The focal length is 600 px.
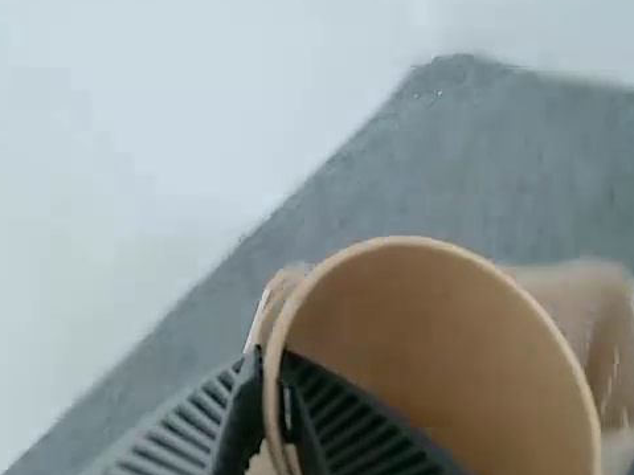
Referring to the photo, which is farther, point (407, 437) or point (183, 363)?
point (183, 363)

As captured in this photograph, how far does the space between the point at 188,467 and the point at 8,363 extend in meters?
0.369

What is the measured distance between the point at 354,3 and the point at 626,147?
27.1cm

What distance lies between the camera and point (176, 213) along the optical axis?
0.477 meters

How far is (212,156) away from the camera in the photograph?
0.488 meters

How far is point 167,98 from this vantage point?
0.441 metres

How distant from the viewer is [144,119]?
1.417 feet

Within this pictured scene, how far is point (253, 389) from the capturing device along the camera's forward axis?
0.114m

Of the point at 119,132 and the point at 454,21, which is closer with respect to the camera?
the point at 119,132

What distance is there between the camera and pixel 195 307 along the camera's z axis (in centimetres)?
50.1

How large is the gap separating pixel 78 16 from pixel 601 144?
41.4 centimetres

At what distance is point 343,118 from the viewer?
601 mm

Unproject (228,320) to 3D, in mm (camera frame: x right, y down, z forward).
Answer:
(-72, 67, 481)

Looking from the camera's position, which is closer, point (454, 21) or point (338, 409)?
point (338, 409)

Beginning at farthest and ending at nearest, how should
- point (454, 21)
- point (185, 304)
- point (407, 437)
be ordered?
point (454, 21) > point (185, 304) > point (407, 437)

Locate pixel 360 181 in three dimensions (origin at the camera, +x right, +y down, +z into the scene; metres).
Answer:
(0.041, -0.052, 0.562)

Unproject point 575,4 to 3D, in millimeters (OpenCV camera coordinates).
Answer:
(235, -212, 551)

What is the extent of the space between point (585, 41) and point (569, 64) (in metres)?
0.028

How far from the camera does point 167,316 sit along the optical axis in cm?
50.0

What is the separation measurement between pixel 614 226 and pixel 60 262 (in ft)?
1.311

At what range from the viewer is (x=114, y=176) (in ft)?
1.400

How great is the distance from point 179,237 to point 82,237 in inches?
3.27

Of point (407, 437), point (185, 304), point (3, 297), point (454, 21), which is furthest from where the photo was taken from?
point (454, 21)
